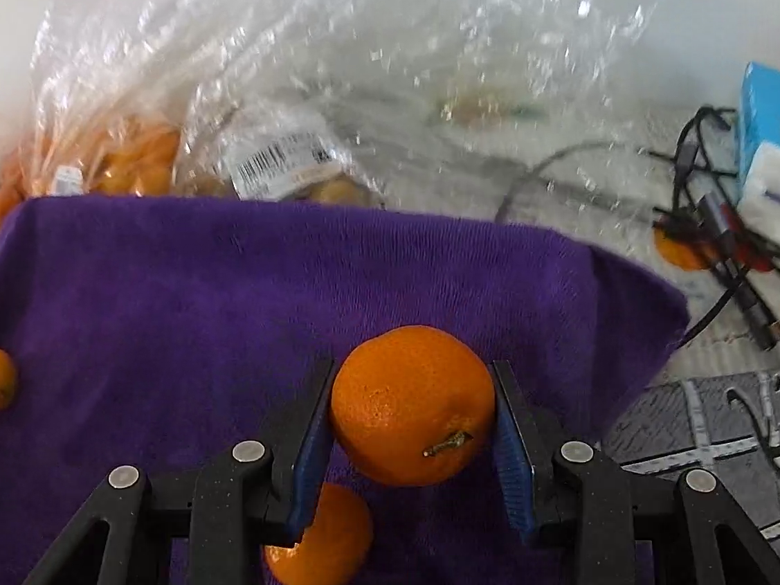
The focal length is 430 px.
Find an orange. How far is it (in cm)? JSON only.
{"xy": [413, 398], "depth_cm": 8.8}
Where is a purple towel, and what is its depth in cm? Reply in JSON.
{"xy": [156, 327], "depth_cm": 17.4}
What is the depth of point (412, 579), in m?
0.106
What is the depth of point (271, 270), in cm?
17.7
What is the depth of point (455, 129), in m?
0.210
